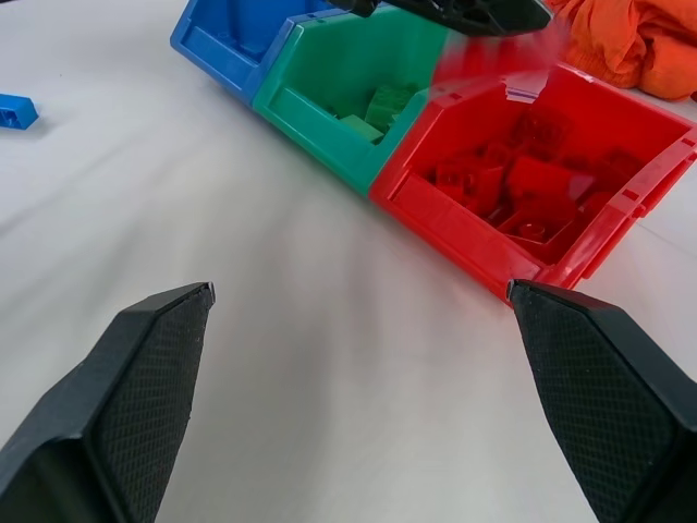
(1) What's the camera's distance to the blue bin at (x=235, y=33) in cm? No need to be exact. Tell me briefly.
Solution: 37 cm from the camera.
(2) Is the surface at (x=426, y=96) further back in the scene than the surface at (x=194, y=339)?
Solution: Yes.
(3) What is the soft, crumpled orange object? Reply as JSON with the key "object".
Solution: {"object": "cloth"}
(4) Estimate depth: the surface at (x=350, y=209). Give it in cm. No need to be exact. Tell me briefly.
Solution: 28 cm or so.
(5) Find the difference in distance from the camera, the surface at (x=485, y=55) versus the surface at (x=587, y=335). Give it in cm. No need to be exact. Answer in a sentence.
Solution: Depth difference is 11 cm.
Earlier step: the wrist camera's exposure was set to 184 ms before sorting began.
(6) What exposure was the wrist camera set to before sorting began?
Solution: The wrist camera's exposure was set to 184 ms.
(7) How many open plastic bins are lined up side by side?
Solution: three bins
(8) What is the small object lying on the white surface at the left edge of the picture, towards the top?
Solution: It is a blue toy building block.
